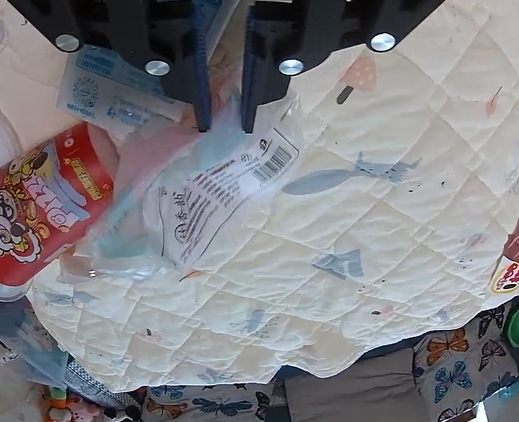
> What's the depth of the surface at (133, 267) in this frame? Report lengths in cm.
12.2 cm.
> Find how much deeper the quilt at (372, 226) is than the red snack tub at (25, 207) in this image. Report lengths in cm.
10.7 cm.
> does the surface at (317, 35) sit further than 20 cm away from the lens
No.
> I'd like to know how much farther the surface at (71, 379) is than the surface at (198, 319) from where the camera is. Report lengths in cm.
57.1 cm.
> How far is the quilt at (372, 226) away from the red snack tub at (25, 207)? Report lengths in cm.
23.7 cm.
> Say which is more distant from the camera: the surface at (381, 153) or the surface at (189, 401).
The surface at (189, 401).
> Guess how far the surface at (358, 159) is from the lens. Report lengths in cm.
18.9 cm.
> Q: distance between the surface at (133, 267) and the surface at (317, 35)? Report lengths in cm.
11.4 cm.
